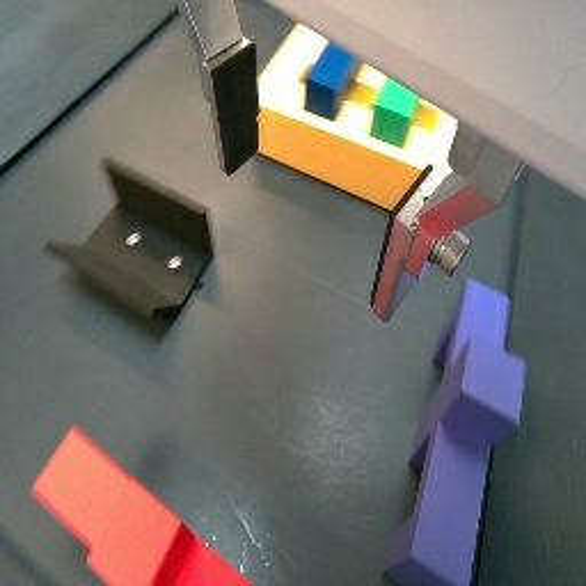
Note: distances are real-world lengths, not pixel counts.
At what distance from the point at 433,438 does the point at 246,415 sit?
14.2 centimetres

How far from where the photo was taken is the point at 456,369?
218 millimetres

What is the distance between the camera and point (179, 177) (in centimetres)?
40.7

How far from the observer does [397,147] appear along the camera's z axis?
0.353m

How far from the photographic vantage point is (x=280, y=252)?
36.1 centimetres

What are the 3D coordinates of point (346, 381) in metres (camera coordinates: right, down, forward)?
(0.051, 0.056, 0.303)

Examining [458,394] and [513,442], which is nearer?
[458,394]

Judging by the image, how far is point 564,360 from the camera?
26.7 centimetres

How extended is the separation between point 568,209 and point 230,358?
0.333 meters

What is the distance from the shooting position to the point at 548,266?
31.8 cm

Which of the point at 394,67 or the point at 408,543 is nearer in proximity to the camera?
the point at 394,67

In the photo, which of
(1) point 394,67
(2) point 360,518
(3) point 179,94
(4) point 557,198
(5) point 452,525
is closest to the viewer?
(1) point 394,67

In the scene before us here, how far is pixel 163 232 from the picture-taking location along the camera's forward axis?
36.2cm

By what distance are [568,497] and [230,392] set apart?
23.8cm

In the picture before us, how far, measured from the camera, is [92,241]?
0.355 metres

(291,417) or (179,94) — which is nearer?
(291,417)

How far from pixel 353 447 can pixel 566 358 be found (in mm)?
168

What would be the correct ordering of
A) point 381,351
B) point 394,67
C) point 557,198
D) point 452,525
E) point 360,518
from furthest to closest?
point 557,198 > point 381,351 > point 360,518 > point 452,525 > point 394,67

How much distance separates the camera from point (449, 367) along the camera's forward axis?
23.8cm

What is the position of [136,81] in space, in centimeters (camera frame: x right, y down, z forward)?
(-20.8, -21.9, 48.9)

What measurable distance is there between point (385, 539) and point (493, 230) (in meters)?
0.268

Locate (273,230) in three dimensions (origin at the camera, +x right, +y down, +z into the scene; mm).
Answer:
(-14, -49, 374)

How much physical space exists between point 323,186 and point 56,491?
319 mm
